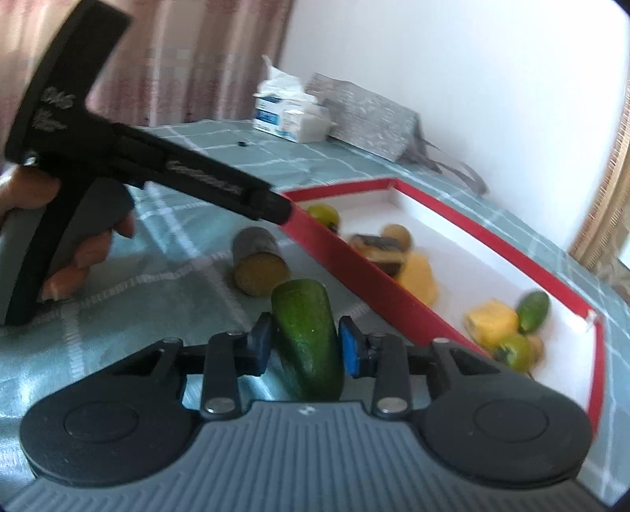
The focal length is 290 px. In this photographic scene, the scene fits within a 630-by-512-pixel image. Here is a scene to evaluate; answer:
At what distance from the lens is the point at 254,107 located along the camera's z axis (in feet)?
3.755

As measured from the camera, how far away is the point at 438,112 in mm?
713

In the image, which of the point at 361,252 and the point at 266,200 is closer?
the point at 266,200

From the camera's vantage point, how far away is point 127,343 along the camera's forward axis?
136 millimetres

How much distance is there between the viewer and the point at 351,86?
1.866ft

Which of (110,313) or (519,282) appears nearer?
(110,313)

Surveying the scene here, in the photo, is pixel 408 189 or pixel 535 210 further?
pixel 535 210

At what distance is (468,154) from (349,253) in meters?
0.691

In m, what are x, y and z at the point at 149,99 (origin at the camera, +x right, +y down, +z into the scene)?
(-0.563, -0.544, 0.839)

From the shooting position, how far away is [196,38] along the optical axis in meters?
0.794

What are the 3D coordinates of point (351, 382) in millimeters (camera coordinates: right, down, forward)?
(23, 69, 142)

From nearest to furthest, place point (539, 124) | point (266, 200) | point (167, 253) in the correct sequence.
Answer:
point (266, 200) < point (167, 253) < point (539, 124)

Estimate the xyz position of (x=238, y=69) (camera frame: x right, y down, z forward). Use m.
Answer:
(-0.272, -0.718, 0.981)

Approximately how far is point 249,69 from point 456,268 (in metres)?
1.136

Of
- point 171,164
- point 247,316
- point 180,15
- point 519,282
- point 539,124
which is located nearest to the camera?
point 171,164

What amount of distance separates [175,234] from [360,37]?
0.961 metres

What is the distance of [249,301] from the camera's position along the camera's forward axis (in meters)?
0.187

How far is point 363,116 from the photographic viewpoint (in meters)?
0.563

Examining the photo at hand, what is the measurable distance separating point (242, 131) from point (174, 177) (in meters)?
0.484

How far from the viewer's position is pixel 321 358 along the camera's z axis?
0.380 feet

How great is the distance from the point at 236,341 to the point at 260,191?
73 millimetres

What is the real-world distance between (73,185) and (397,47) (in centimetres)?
95.1

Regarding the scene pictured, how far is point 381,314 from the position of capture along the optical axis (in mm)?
200
